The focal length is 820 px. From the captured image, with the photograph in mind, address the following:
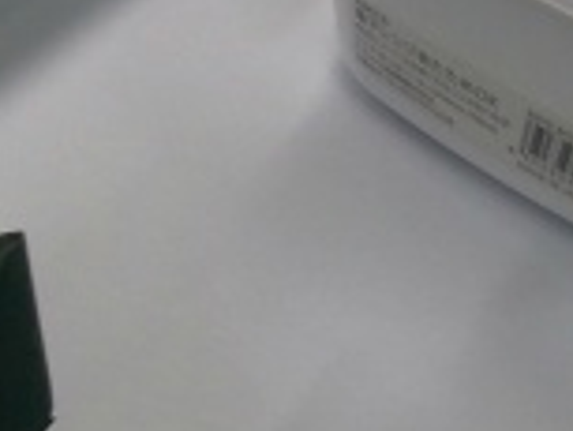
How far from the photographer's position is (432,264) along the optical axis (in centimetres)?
16.1

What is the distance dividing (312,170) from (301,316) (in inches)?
1.39

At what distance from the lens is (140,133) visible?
186 millimetres

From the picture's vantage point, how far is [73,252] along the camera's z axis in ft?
0.555

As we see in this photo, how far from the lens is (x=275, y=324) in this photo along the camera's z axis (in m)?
0.156

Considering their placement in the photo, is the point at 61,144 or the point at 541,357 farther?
the point at 61,144

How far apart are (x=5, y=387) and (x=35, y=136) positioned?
0.344 feet

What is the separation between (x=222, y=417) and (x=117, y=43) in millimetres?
100

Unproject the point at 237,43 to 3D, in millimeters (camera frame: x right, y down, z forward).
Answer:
(-11, -41, 200)

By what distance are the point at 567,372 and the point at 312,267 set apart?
0.174 ft

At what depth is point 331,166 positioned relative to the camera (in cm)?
17.7

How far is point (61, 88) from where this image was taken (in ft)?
0.642

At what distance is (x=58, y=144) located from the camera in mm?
186

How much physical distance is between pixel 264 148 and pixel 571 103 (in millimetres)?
70

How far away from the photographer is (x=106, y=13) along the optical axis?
0.209m

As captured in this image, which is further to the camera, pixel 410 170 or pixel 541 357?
pixel 410 170

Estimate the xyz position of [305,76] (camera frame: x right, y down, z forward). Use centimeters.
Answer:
(0.5, -3.2, 19.2)

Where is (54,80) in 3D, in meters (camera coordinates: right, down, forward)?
(-0.054, -0.031, 0.197)

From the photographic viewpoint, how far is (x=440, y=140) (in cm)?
16.9

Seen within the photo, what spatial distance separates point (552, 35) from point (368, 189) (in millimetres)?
55
